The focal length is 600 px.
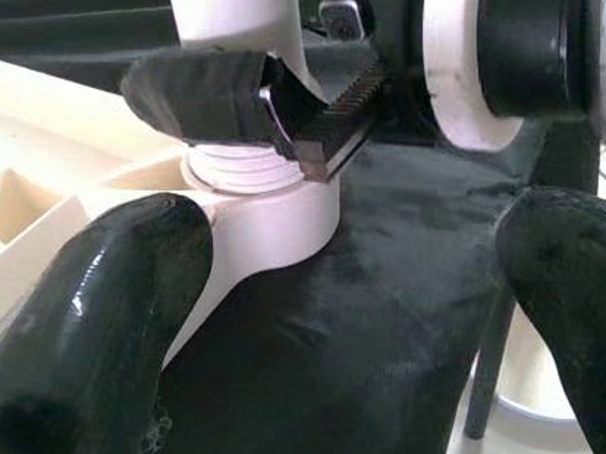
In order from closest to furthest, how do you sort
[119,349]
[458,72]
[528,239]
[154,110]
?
[119,349] < [528,239] < [458,72] < [154,110]

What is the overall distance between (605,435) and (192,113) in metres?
0.120

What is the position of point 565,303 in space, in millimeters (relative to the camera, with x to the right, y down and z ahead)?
(36, 10, 82)

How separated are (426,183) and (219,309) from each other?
10.5 cm

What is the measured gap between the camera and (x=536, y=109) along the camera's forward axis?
5.03 inches

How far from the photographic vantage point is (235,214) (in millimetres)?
200

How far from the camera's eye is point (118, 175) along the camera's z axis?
0.208m

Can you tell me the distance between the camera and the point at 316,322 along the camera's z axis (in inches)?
8.12

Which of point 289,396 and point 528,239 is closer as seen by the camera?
point 528,239

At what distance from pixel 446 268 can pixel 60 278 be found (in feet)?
0.559

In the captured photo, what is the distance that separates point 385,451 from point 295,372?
1.49 inches

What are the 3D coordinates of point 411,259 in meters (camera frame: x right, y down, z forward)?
(0.040, 0.012, 0.225)

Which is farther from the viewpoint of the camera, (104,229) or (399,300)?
(399,300)

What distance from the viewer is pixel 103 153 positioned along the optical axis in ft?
0.825

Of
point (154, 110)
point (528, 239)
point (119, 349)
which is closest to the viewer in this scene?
point (119, 349)

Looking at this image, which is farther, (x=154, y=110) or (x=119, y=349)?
(x=154, y=110)

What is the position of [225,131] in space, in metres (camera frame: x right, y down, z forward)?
(-0.020, -0.025, 0.154)

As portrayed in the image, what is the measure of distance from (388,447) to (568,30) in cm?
11.7

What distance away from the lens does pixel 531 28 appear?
117 mm

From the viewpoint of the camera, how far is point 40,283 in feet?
0.229

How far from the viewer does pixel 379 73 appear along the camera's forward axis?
14.6 cm

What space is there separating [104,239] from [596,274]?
62 mm

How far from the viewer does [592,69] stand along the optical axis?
117 mm
